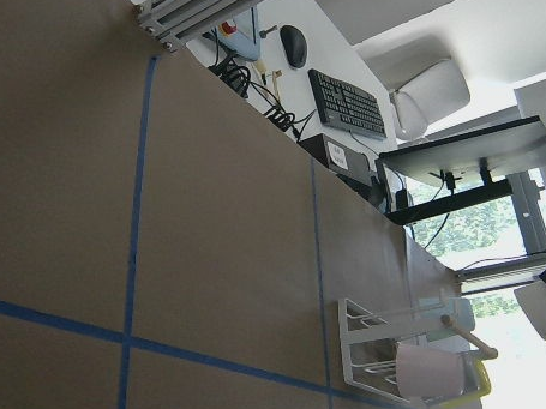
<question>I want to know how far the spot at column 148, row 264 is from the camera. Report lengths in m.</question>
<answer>0.575 m</answer>
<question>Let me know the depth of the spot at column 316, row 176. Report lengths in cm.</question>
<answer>99.1 cm</answer>
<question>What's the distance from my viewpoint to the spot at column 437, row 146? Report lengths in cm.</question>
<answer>116.5 cm</answer>
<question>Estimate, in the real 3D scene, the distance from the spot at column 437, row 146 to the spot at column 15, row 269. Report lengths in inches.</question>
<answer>36.3 in</answer>
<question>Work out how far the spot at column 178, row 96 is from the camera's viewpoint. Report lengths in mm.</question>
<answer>698 mm</answer>
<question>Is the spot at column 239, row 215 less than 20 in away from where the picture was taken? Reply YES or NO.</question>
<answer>NO</answer>
